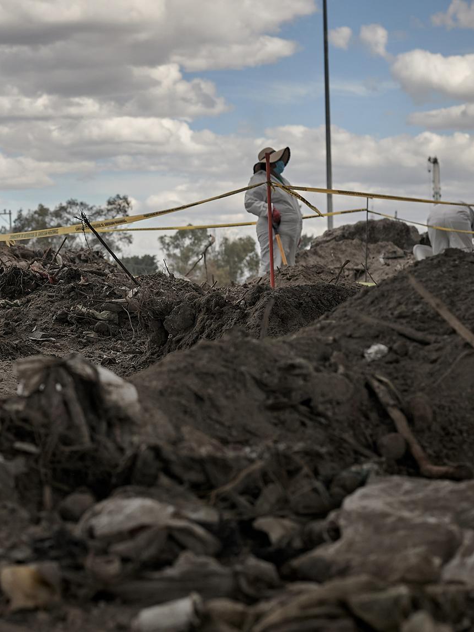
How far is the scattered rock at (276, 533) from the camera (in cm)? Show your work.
Edges: (252, 526), (300, 526)
Real span ≈ 14.7 cm
Apparent span = 300 - 252 = 48 px
Focal length ≈ 920 px
Distance from the camera = focal length * real span / apparent span = 920 * 14.7 / 48 = 281.8 cm
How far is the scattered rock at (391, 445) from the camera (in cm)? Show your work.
Edges: (376, 446), (406, 446)
Real span ≈ 11.4 cm
Apparent span = 406 - 376 = 30 px
Distance from the camera = focal length * real span / apparent span = 920 * 11.4 / 30 = 349.6 cm
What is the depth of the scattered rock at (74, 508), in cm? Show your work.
Edges: (62, 518), (89, 493)
Real span ≈ 11.6 cm
Apparent span = sqrt((89 - 62)^2 + (518 - 493)^2) = 37 px
Distance from the camera = focal length * real span / apparent span = 920 * 11.6 / 37 = 288.4 cm
